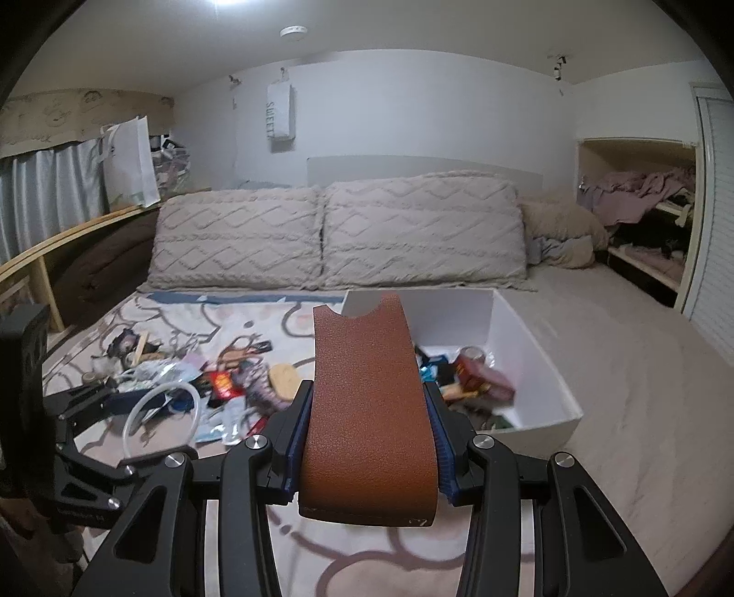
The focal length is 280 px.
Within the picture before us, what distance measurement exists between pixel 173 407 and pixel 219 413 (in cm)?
8.8

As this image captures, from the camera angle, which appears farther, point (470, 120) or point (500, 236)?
point (470, 120)

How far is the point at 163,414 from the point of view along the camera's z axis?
347 mm

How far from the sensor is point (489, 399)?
0.380 meters

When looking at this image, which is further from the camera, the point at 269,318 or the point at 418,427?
the point at 269,318

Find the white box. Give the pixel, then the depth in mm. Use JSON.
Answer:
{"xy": [546, 363], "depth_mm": 278}

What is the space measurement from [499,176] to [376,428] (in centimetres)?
102.9

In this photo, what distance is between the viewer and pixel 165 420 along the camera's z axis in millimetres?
335

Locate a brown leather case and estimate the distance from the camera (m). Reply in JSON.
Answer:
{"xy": [367, 404], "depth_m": 0.100}

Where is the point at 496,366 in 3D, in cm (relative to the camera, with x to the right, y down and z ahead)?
(21.7, 8.5, 44.5)

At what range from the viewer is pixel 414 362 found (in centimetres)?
11.7

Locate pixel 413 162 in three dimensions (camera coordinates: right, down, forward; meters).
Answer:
(0.199, -0.700, 1.149)

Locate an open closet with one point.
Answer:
[642, 221]

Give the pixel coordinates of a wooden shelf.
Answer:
(69, 239)

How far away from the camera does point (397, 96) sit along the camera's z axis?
100.7 cm

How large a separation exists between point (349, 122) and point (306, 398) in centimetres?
134.6

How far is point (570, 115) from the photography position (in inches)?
35.90

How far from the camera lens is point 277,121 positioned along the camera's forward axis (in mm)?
998

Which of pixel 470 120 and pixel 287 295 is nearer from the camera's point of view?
pixel 287 295

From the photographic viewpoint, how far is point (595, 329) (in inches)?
21.35

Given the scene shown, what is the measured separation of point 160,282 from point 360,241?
0.711m
